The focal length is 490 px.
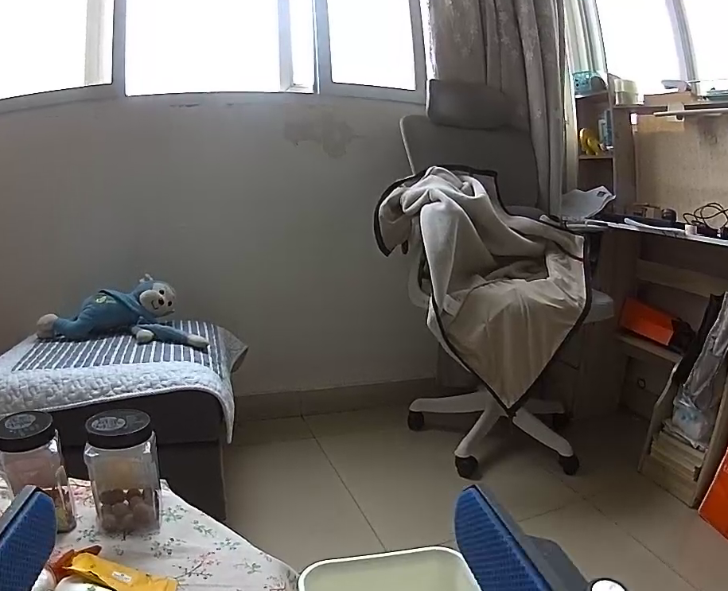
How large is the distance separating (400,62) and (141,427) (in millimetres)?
1506

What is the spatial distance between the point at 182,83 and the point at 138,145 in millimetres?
255

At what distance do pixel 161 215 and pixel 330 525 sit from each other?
99.1 centimetres

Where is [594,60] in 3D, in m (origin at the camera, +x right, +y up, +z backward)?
(1.083, 1.059, -1.858)

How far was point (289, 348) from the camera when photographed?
158.6 cm

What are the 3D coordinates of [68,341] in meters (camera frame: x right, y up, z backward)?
(-0.720, -0.101, -1.046)

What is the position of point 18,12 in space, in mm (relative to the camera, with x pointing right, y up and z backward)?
(-1030, 984, -1108)

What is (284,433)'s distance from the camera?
1483 millimetres

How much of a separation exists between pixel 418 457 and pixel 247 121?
1125mm

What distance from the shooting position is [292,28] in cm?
147.3

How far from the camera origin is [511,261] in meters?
1.338

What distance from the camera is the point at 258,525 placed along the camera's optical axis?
3.307 feet

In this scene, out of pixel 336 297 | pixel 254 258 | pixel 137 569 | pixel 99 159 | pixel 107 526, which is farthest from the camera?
pixel 336 297

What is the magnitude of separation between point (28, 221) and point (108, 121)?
0.389 m

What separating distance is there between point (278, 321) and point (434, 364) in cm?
61.6

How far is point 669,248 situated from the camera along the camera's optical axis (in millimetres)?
1506

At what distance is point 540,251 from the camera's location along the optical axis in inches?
52.50

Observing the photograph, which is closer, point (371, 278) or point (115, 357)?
point (115, 357)

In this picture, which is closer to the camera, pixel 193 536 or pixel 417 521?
pixel 193 536

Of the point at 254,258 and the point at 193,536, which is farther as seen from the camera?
the point at 254,258

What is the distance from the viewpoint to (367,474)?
1.271 m

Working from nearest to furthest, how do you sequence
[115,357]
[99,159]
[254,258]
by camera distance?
1. [115,357]
2. [99,159]
3. [254,258]

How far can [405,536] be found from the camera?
1.009m
